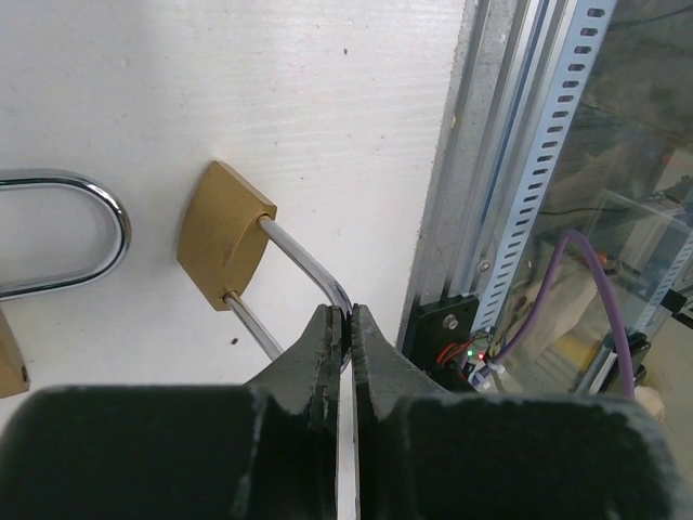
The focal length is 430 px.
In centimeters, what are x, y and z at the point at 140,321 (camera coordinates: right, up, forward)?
(-11.4, -3.1, 23.2)

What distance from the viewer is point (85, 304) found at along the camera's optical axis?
212 mm

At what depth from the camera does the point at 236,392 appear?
0.034 m

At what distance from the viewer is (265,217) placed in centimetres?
18.2

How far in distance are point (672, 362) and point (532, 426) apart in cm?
277.7

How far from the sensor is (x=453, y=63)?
24.1 centimetres

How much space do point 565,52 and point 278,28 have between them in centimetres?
20.0

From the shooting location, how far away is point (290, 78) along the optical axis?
0.661 ft

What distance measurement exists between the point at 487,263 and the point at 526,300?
10.7cm

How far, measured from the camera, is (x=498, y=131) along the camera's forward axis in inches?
11.33

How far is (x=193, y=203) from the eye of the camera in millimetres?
205

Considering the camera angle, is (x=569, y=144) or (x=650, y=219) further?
(x=650, y=219)

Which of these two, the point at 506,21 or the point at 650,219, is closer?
the point at 506,21

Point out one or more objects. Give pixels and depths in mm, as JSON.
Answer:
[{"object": "small brass padlock", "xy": [222, 233], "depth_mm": 188}, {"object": "white desk", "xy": [162, 87], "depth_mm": 178}]

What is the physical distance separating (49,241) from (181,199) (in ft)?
0.196

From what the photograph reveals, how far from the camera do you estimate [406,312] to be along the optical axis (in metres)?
0.348

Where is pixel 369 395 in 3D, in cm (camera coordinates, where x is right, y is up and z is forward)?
(0.4, -2.2, 7.1)

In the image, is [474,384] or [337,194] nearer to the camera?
[337,194]
